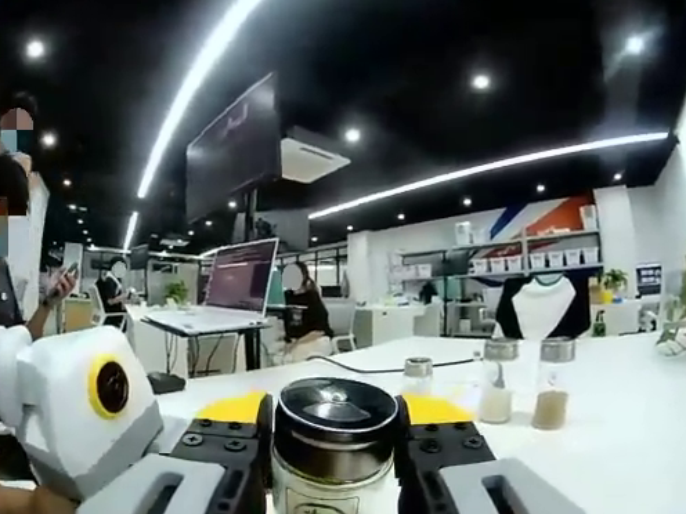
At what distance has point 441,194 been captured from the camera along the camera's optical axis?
536.0cm

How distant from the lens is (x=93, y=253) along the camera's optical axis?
438.1cm

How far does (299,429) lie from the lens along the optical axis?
8.6 centimetres

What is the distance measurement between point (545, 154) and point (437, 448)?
4125 mm

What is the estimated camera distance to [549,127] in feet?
9.358

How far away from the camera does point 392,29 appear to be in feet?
5.817

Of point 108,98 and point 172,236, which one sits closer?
point 108,98

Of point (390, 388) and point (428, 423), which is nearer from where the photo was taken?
point (428, 423)

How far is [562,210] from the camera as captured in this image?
13.495 feet

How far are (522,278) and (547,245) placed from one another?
13.395 feet

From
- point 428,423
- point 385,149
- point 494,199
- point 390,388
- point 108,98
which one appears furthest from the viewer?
point 494,199

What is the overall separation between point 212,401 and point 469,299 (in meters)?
5.348

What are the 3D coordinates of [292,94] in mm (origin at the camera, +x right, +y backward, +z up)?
(-495, -2582, 1645)

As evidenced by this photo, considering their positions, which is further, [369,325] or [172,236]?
[172,236]

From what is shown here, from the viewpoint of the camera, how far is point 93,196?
3936 mm

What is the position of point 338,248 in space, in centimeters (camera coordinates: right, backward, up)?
(-10.1, -606.0, 18.8)

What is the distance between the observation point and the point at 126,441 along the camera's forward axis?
8.0 centimetres

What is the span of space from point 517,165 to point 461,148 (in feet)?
4.051

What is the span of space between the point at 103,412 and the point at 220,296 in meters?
0.928

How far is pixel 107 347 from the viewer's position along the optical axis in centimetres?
8.7

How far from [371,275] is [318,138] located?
341.9cm

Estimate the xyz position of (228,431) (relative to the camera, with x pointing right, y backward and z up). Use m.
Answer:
(-0.035, -0.074, -0.055)

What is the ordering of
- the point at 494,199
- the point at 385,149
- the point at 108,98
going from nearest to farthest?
the point at 108,98, the point at 385,149, the point at 494,199
